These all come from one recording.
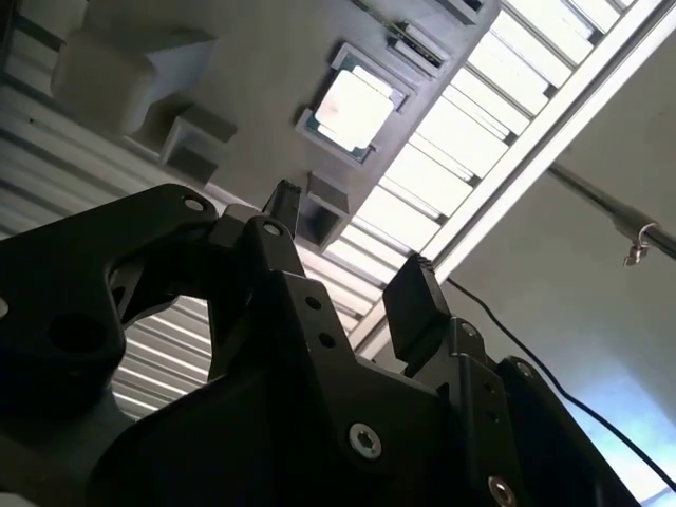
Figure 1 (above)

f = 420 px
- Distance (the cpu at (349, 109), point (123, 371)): 33.8 centimetres.
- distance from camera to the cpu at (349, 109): 27.5 centimetres.
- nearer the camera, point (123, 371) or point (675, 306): Point (123, 371).
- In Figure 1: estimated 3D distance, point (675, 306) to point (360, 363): 180.8 centimetres.
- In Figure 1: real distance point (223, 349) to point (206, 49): 22.4 centimetres.
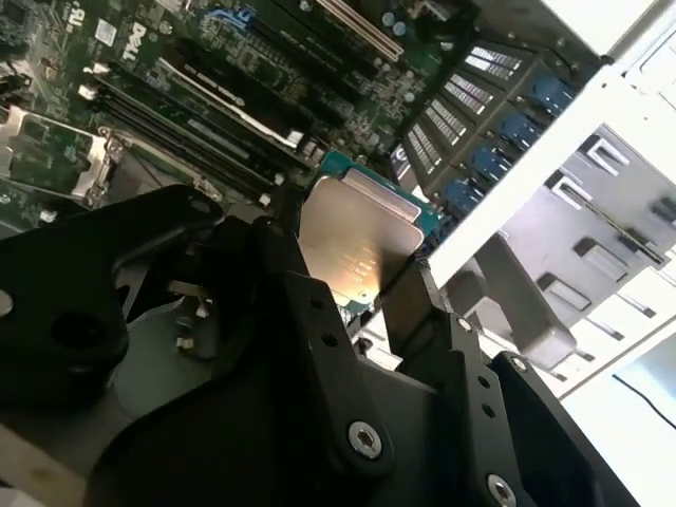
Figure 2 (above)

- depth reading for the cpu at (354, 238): 14.4 centimetres.
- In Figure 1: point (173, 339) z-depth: 39.8 centimetres.
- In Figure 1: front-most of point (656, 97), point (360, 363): Point (360, 363).
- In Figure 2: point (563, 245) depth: 39.0 centimetres.
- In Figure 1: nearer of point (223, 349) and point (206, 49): Point (223, 349).
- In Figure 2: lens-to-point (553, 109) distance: 18.7 centimetres.
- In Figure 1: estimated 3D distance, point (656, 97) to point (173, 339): 133.2 centimetres.
